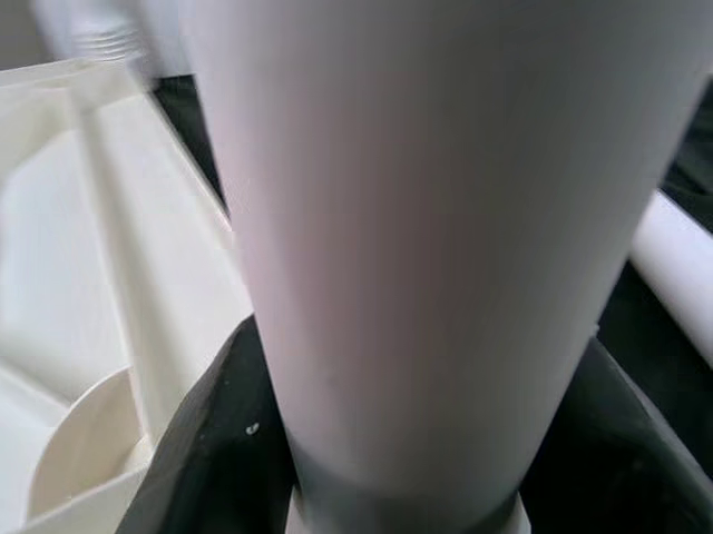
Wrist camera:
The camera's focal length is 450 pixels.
How far from the camera would you say the surface at (x=312, y=422) is?
=> 2 inches.
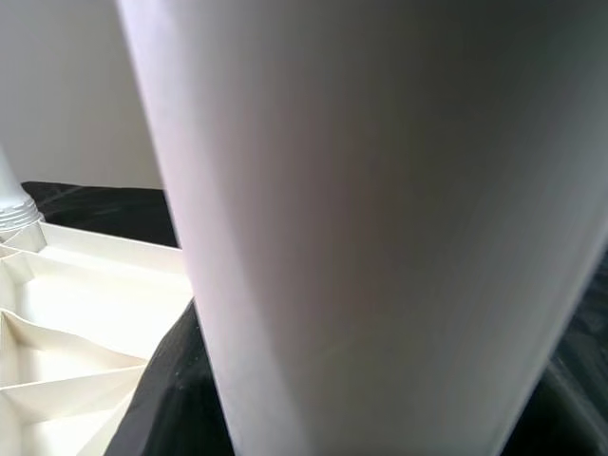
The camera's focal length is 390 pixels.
How far from the camera would you say the surface at (x=171, y=124) is?
=> 2 inches.
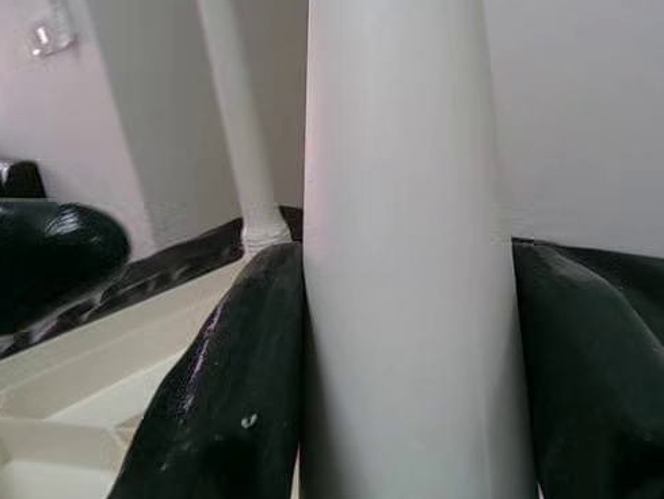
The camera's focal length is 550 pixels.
How far from the camera would you say the surface at (x=315, y=122) is?
=> 3 inches.
